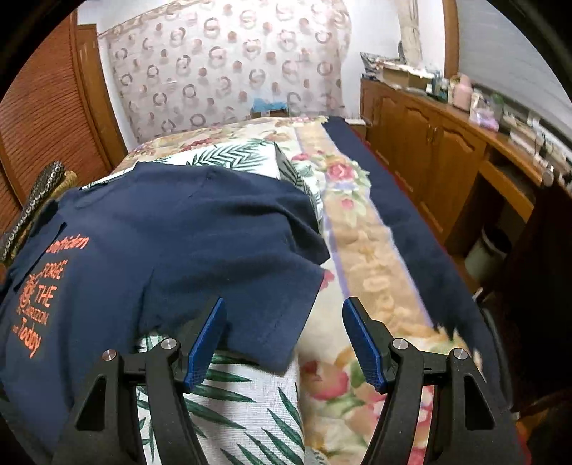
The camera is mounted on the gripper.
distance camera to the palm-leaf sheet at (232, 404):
9.4 cm
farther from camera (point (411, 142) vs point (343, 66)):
point (343, 66)
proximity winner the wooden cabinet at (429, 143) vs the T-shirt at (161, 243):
the T-shirt
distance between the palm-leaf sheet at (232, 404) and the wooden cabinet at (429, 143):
143.1 cm
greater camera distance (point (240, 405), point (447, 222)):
point (447, 222)
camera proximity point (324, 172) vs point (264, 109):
point (324, 172)
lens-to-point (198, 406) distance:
9.2 cm
